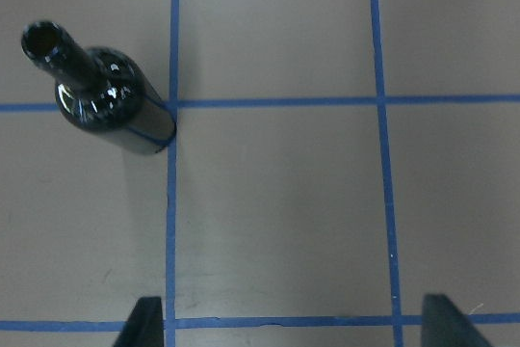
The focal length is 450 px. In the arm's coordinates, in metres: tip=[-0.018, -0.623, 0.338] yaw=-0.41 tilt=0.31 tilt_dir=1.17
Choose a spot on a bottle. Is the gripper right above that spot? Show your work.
Bottle: pixel (105, 96)
Spot straight below the gripper: (271, 260)
Error right in the image ≈ -0.129 m
Error up in the image ≈ 0.135 m
Image right, in the arm's axes = (cos(yaw), sin(yaw)) = (cos(-0.41), sin(-0.41)) = (0.917, -0.399)
Image up, in the arm's axes = (-sin(yaw), cos(yaw)) = (0.399, 0.917)
Move = error right × image right + error up × image up = -0.129 × (0.917, -0.399) + 0.135 × (0.399, 0.917) = (-0.064, 0.175) m
New position = tip + move = (-0.018, -0.623) + (-0.064, 0.175) = (-0.082, -0.448) m
Length of the move = √((-0.064)² + 0.175²) = 0.186 m
Lined up (within 0.02 m)? 0.186 ≥ 0.02, so no
